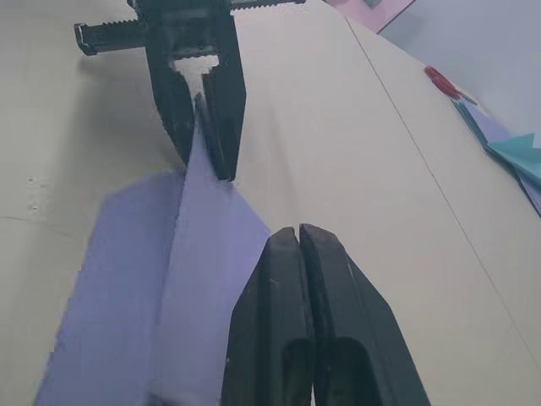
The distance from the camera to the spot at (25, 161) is 12 centimeters.
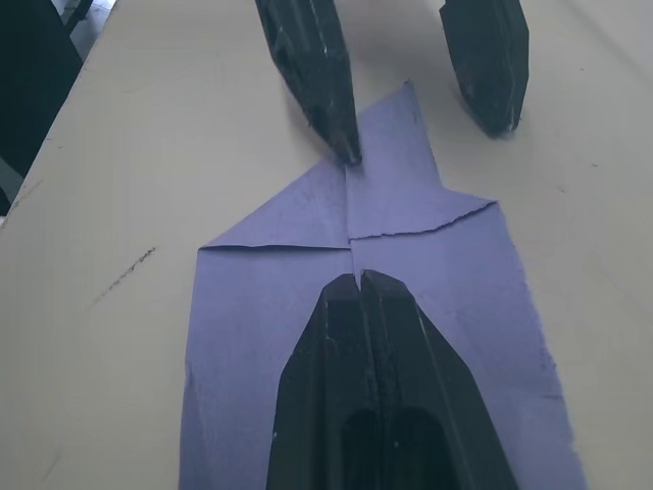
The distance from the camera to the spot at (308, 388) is 6 centimeters.
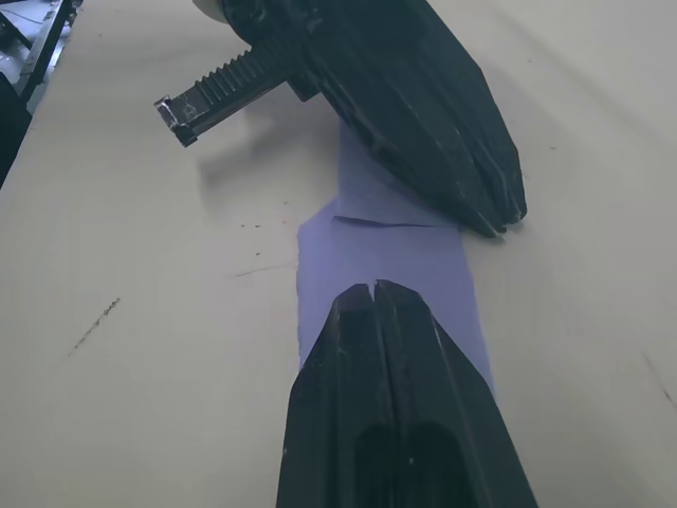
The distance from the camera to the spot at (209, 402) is 9 centimeters.
